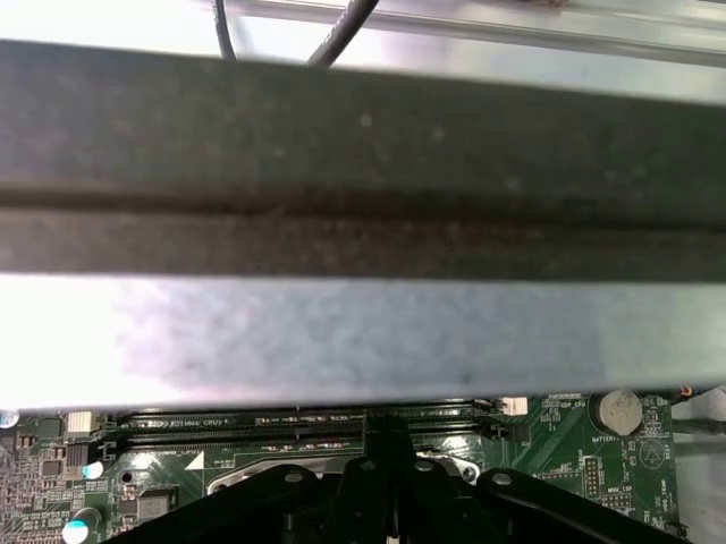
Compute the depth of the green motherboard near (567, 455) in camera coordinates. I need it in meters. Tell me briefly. Along the camera's viewing axis, the green motherboard near (567, 455) is 0.187 meters out.
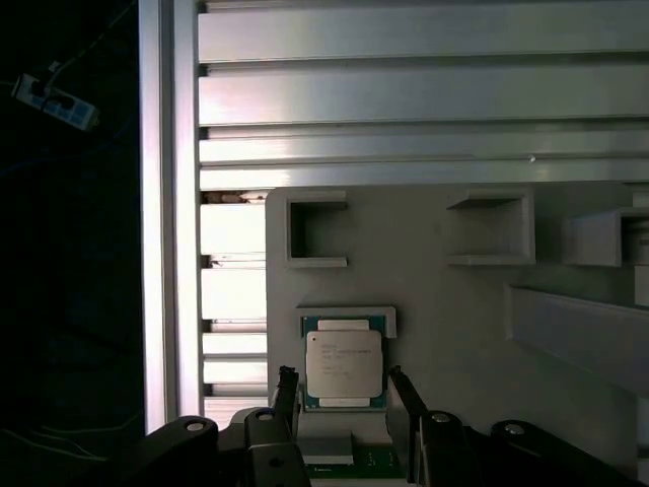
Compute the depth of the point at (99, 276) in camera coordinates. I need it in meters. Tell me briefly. Along the camera's viewing axis, the point at (99, 276) is 1.090 meters out.
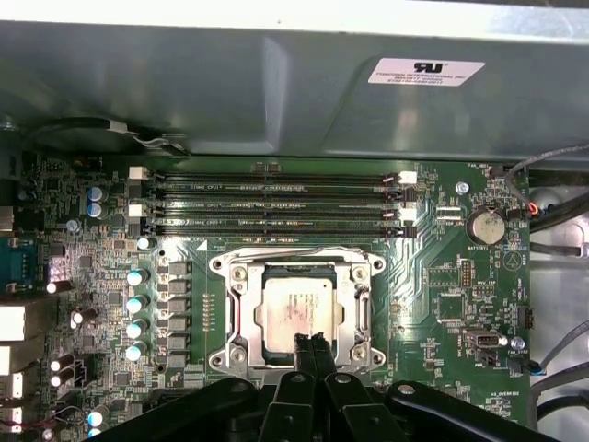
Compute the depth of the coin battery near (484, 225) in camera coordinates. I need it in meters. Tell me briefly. Along the camera's viewing axis, the coin battery near (484, 225) is 0.217 meters out.
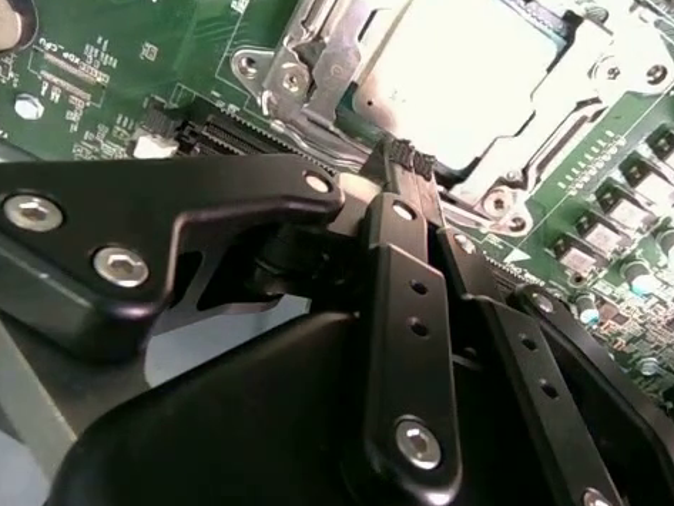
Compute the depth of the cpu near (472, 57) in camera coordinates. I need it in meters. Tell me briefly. Along the camera's viewing axis, the cpu near (472, 57) is 0.145 meters out.
